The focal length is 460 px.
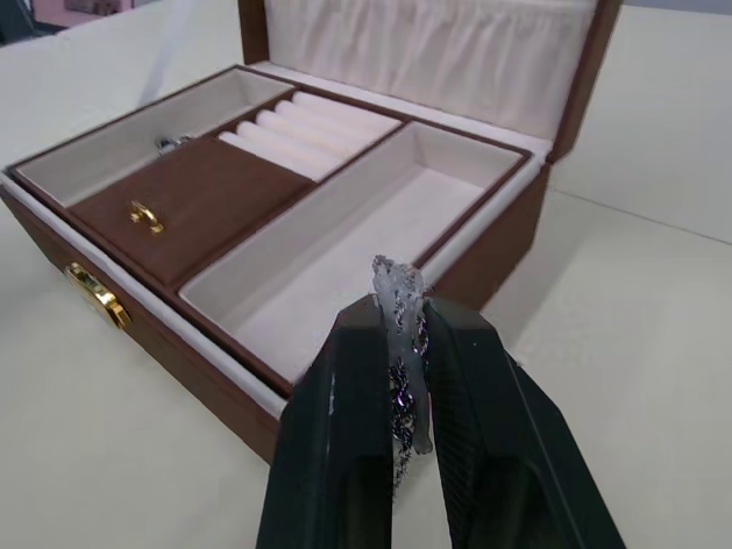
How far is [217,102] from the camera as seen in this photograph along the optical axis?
0.29m

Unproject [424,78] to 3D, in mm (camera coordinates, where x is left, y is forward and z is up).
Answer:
(-32, 250, 108)

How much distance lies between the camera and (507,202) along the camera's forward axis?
188 millimetres

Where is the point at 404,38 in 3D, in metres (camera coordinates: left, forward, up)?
(-0.021, 0.247, 0.129)

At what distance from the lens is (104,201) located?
197mm

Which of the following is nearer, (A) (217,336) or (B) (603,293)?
(A) (217,336)

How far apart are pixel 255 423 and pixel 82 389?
105 millimetres

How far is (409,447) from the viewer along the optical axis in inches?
3.19

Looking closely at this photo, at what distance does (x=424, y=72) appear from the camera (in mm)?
248

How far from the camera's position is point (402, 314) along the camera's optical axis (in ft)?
0.29

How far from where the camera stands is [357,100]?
24.8 cm

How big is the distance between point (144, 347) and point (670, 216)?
285mm

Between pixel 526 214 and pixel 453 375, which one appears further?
pixel 526 214

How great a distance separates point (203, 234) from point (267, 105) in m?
0.11

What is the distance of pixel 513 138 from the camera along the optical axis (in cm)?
22.2

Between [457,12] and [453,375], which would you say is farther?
[457,12]

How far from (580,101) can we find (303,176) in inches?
5.04
